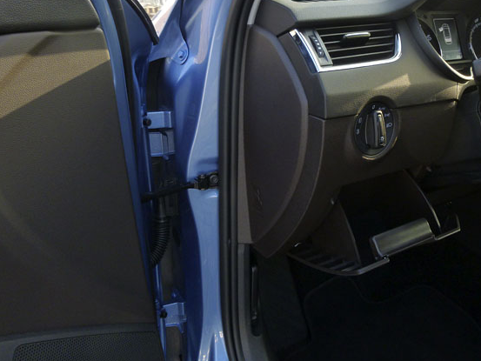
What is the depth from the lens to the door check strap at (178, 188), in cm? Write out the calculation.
Opposite edges: (141, 196), (219, 179)
Actual size across the line of sight ≈ 13.3 cm
Size in the image = √((219 - 141)² + (196 - 179)²) = 80 px
Focal length ≈ 440 px
Distance = focal length · actual size / size in the image = 440 · 13.3 / 80 = 73.2 cm
